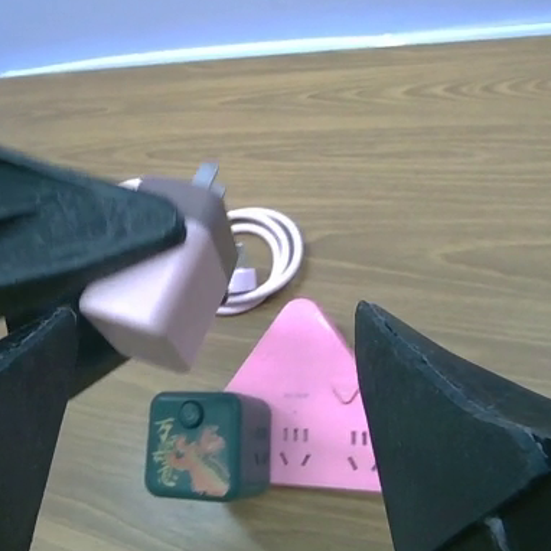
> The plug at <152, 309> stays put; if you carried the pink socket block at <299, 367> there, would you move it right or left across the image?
left
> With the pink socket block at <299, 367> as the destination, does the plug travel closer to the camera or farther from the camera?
farther
